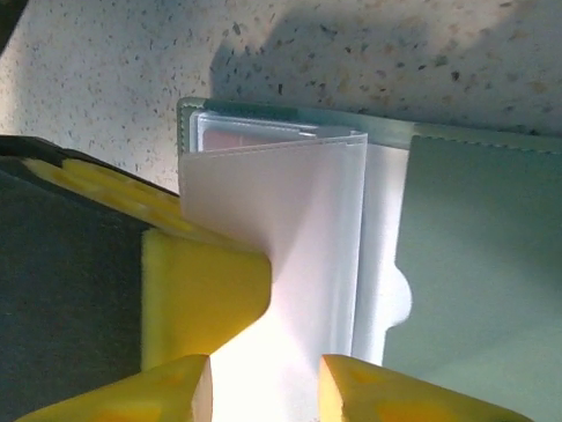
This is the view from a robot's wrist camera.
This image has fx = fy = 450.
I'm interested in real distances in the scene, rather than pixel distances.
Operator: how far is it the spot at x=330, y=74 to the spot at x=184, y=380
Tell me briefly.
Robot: Somewhere around 10 centimetres.
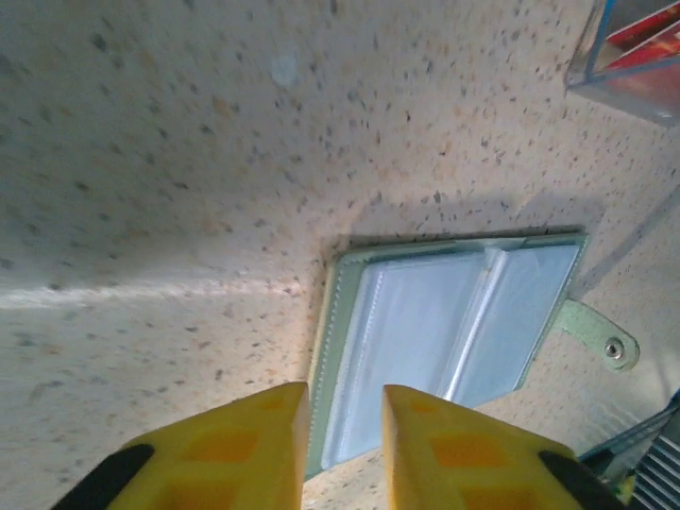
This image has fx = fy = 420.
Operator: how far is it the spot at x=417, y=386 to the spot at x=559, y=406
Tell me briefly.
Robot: Somewhere around 21 centimetres.
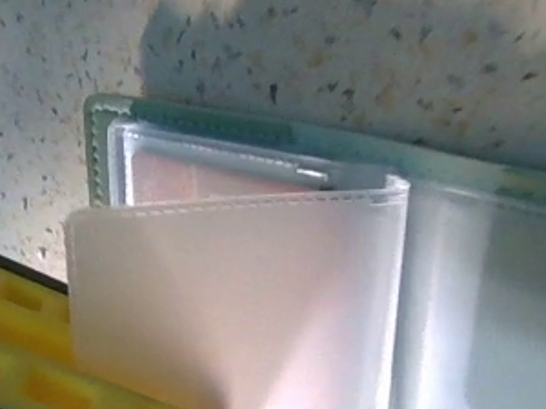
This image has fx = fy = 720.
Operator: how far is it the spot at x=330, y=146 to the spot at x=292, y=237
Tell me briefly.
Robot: Somewhere around 3 centimetres.
